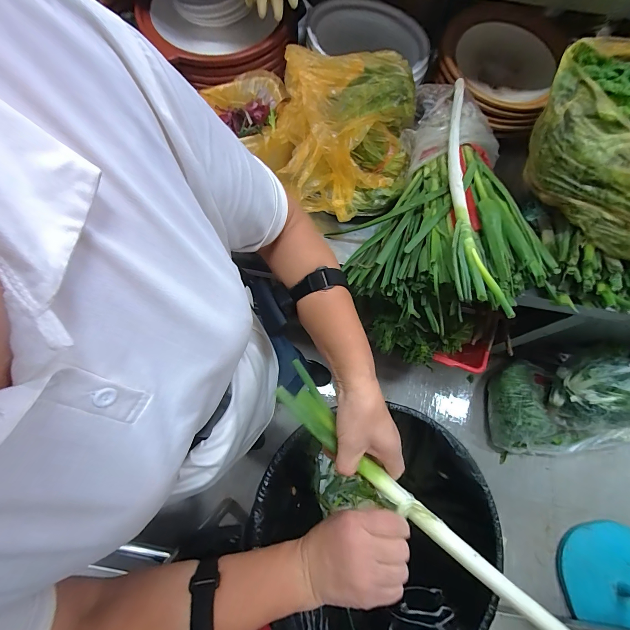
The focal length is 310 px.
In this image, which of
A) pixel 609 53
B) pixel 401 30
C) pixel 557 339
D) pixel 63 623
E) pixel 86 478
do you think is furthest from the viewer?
pixel 557 339

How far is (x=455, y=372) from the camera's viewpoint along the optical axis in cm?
150.5

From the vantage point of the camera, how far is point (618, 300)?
0.635 metres

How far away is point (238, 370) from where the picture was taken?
1.267ft

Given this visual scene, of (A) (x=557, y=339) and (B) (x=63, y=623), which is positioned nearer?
(B) (x=63, y=623)

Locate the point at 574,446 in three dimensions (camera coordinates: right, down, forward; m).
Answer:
(1.106, 0.561, 1.323)

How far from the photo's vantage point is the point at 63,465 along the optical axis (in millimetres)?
173

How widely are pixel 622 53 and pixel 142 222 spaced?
86.8 cm

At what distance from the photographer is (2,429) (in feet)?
0.435

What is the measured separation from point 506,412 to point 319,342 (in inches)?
49.59

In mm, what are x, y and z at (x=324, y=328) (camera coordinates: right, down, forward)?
(11, 15, 353)

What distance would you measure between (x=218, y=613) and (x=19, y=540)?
213 mm

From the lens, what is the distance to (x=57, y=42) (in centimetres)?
15.2

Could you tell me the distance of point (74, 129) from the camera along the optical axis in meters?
0.160

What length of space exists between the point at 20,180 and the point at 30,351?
78 millimetres

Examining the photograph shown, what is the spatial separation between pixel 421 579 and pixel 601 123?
94.6cm

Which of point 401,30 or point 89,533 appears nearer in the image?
point 89,533

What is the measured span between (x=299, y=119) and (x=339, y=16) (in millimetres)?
516

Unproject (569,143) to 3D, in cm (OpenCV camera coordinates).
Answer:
(47.4, -31.8, 57.7)

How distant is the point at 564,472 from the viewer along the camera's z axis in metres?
1.454

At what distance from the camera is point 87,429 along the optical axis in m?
0.182

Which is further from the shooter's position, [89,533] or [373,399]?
[373,399]

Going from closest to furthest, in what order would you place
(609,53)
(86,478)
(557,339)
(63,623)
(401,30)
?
(86,478)
(63,623)
(609,53)
(401,30)
(557,339)
